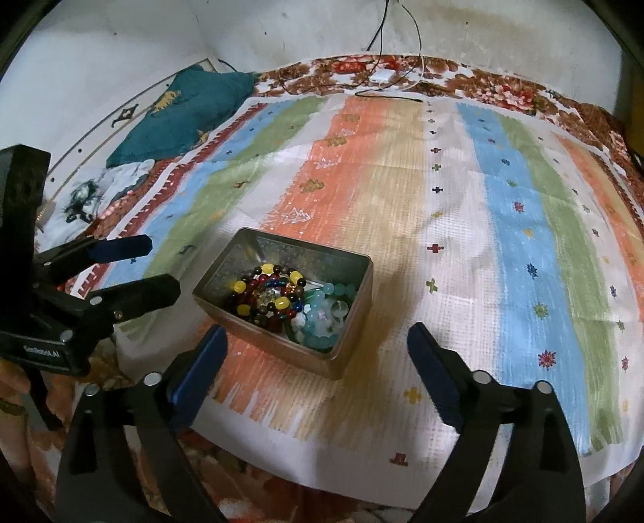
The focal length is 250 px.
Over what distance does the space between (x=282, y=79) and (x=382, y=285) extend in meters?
0.99

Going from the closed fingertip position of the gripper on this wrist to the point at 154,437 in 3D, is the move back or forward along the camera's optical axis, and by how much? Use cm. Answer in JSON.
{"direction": "back", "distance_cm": 8.6}

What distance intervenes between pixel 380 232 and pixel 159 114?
34.93 inches

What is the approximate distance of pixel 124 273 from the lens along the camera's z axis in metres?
0.33

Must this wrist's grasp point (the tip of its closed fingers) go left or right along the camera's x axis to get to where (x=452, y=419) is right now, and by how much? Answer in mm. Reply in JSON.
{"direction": "right", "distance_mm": 39}

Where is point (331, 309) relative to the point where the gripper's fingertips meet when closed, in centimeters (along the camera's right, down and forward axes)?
(0.9, 0.9, 11.5)

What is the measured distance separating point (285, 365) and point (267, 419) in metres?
0.06

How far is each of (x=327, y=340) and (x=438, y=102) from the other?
0.69 metres

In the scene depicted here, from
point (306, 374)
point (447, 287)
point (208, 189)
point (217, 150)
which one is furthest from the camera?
point (217, 150)

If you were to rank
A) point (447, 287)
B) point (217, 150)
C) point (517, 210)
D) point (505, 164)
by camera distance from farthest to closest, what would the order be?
point (217, 150) > point (505, 164) > point (517, 210) > point (447, 287)

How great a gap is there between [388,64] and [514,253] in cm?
91.3

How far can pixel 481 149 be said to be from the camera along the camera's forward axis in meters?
0.36

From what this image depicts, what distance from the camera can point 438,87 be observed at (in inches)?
23.28

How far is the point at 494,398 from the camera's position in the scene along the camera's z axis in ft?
0.17

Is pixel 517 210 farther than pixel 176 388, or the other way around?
pixel 517 210

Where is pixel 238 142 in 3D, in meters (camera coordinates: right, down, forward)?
(-0.210, -0.309, 0.552)

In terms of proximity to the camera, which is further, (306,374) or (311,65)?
(311,65)

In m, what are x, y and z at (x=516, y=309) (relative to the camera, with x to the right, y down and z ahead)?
(0.207, 0.048, 0.199)

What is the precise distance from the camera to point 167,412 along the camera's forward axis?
5.9cm

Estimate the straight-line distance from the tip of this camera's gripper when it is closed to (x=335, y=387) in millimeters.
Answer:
98

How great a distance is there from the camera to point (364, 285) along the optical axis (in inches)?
7.23

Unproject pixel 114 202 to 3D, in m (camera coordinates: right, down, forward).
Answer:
(-0.575, -0.171, 0.493)

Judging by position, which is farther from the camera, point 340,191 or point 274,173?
point 274,173

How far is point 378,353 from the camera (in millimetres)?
206

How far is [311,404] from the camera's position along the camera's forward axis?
0.614ft

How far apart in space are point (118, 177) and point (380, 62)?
3.422 ft

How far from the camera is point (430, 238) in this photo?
0.28 meters
